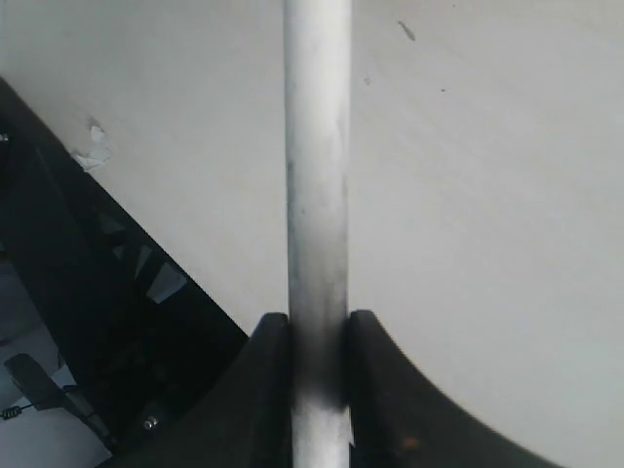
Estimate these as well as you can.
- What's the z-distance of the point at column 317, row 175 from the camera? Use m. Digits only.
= 0.098
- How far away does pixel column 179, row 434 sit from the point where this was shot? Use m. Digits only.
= 0.070
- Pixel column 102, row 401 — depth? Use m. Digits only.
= 0.513
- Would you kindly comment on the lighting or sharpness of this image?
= The lighting is rather dim and muted, and the image looks a little soft.
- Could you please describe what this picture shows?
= A pale, smooth rod is held upright between two dark gripper fingers in front of a plain, light-coloured surface with a few marks, with dark equipment and a cable at the lower left.
